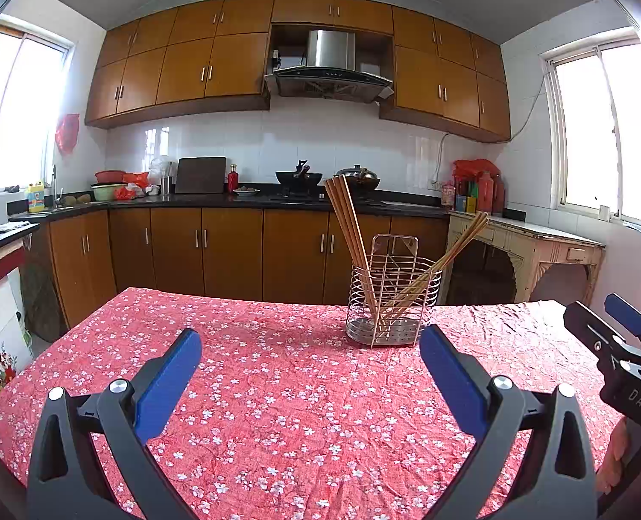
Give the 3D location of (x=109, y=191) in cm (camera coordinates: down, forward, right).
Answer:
(-52.0, 150.8, -162.7)

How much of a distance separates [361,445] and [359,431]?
0.020m

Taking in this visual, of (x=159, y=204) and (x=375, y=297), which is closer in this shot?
(x=375, y=297)

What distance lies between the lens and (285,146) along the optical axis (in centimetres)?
186.6

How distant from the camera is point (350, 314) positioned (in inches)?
19.07

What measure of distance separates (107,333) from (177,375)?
385 millimetres

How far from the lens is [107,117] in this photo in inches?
52.24

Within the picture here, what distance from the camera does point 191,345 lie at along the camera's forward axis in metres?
0.096

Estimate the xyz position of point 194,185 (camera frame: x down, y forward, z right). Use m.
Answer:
(-0.570, 1.798, -0.966)

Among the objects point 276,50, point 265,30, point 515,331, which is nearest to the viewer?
point 515,331

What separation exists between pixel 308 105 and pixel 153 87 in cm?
121.2

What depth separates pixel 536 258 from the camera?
78.5 cm

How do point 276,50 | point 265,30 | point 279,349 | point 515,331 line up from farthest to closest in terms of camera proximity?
point 276,50 → point 265,30 → point 515,331 → point 279,349

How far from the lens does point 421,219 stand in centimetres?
152.0

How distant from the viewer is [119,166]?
1755 mm

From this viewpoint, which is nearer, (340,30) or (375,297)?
(375,297)

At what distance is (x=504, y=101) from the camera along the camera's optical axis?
1.507 meters

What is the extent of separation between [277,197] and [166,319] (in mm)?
1301

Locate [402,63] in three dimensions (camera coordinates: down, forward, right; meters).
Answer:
(-1.373, 1.408, 0.593)

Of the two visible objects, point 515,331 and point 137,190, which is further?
point 137,190

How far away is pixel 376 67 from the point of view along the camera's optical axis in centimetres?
172.1

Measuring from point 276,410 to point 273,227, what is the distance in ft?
4.200

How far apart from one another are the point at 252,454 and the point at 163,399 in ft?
0.603
